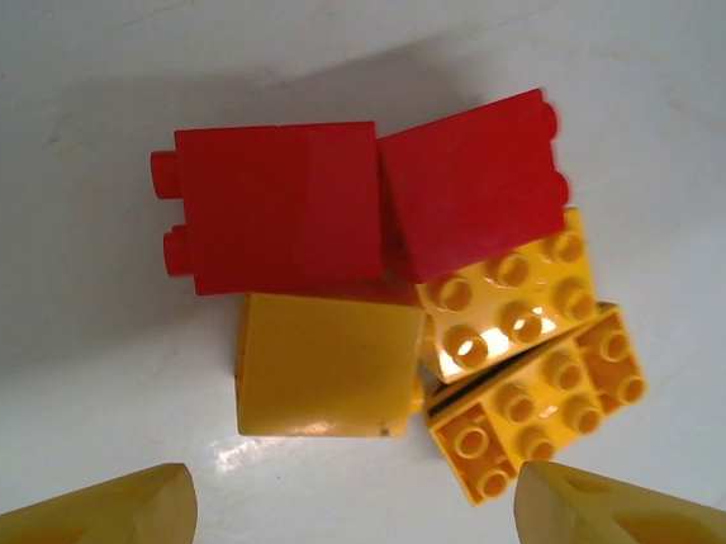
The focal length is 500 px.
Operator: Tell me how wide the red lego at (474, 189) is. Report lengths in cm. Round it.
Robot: Width-wise, the red lego at (474, 189) comes in at 4cm.
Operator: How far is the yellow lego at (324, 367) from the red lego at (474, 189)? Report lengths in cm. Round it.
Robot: As the crow flies, the yellow lego at (324, 367) to the red lego at (474, 189) is 5cm.
